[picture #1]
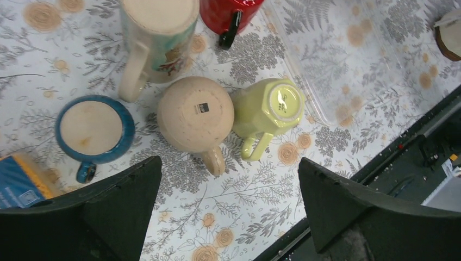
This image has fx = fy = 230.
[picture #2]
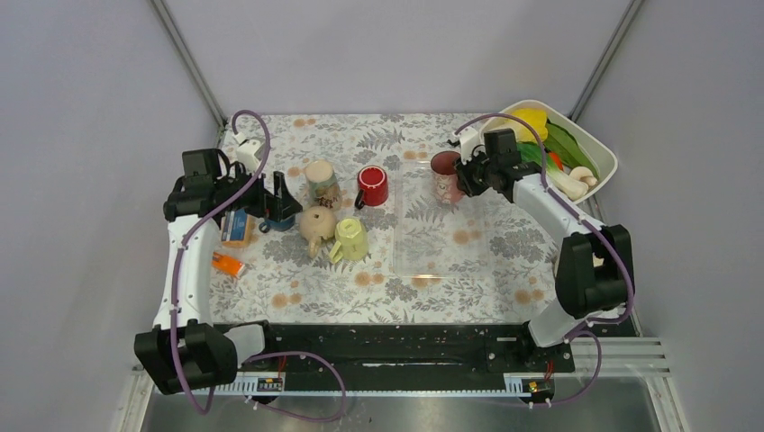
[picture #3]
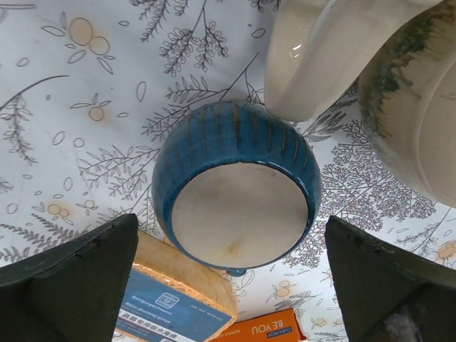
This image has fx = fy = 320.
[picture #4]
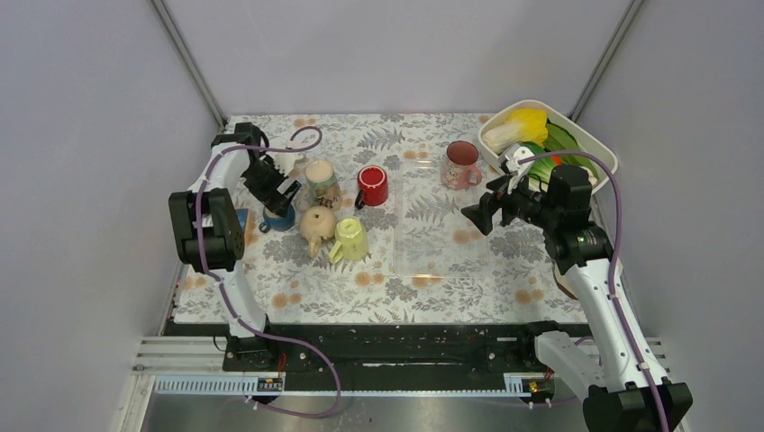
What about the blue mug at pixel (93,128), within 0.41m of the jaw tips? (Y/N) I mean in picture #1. Y
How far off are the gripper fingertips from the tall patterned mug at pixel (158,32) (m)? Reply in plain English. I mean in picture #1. Distance from the fingertips to the tall patterned mug at pixel (158,32): 0.147m.
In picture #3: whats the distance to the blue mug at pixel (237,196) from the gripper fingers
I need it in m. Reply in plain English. Straight-line range from the fingertips to the blue mug at pixel (237,196): 0.017m.
